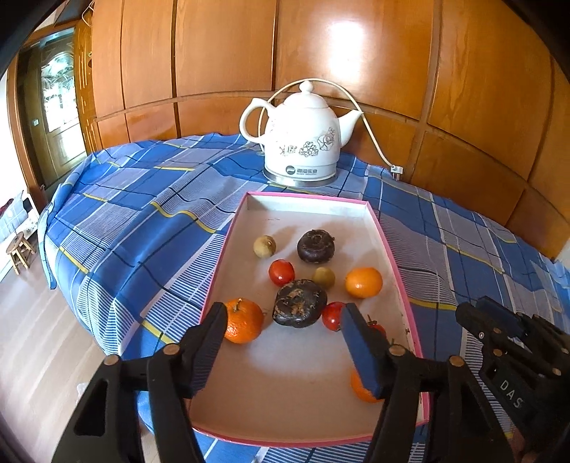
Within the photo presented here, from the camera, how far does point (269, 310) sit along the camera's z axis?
20.9cm

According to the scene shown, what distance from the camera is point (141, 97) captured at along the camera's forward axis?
587 mm

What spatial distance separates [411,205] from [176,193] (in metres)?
0.452

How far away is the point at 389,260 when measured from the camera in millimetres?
230

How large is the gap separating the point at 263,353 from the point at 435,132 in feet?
1.897

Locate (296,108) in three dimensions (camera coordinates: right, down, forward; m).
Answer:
(0.024, -0.243, 0.324)

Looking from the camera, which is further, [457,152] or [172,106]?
[172,106]

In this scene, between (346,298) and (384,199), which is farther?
(384,199)

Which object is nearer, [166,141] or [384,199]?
[384,199]

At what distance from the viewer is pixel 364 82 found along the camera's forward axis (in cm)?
37.7

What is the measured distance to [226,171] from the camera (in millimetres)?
426

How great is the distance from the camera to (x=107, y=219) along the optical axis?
31.6cm

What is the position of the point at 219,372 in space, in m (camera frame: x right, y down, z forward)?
(-0.054, 0.105, 0.159)

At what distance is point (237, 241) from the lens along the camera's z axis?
10.55 inches

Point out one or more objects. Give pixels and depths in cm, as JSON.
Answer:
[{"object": "red tomato", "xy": [333, 315], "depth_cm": 18.1}, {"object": "large dark fruit", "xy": [299, 303], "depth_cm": 18.4}, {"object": "stemmed orange", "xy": [243, 321], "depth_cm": 16.3}, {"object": "pink-rimmed tray", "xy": [362, 249], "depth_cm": 27.7}]

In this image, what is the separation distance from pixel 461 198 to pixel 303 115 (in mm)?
478

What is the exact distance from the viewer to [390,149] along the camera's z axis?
1.515 feet

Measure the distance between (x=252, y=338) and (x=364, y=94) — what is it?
54.2 centimetres
